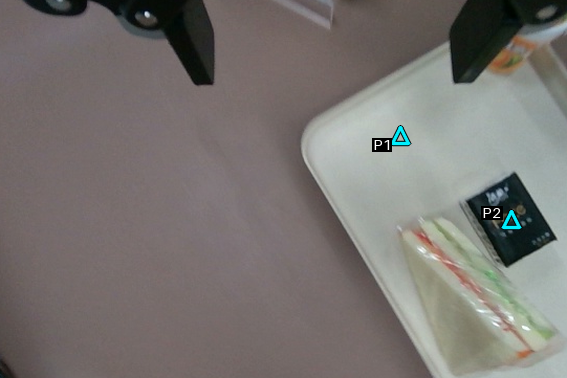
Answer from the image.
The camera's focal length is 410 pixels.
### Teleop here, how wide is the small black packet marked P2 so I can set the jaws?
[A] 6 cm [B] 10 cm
[A]

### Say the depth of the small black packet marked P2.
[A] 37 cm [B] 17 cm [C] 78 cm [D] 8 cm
[A]

